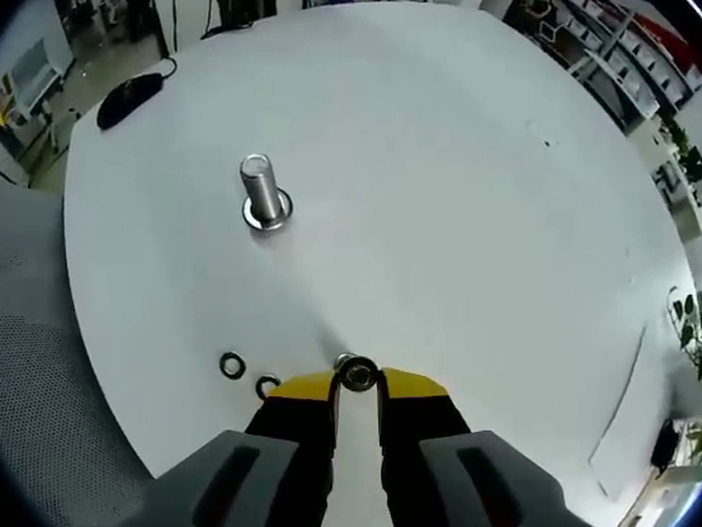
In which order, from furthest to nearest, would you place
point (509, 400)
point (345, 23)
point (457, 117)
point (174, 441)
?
point (345, 23) → point (457, 117) → point (509, 400) → point (174, 441)

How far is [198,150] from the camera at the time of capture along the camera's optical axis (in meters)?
0.214

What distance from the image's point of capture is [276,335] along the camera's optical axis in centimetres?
17.5

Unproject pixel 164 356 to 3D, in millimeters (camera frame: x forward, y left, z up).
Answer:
(158, 140, -72)

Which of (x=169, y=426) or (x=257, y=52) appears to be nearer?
(x=169, y=426)

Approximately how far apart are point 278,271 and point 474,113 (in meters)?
0.297

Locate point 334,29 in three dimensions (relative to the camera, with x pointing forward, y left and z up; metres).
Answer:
(0.315, 0.025, 0.381)

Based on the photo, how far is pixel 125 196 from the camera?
0.192m

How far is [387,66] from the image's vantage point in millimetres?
286

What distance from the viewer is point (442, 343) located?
0.608ft

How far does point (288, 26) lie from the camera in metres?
0.311

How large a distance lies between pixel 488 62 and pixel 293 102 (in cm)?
38.6

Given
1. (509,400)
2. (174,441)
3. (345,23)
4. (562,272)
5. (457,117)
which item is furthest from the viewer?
(345,23)

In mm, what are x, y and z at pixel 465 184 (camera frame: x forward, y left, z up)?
(233, -110, 75)

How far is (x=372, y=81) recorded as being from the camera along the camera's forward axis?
269 millimetres

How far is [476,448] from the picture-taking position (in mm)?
51

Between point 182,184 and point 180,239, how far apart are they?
5.6cm

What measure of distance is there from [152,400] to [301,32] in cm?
50.8

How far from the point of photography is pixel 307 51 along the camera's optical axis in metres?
0.283

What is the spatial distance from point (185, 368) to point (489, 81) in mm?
527

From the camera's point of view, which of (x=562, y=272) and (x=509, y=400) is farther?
(x=562, y=272)

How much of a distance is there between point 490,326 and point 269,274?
17.7 cm

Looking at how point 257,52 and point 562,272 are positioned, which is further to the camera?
point 257,52
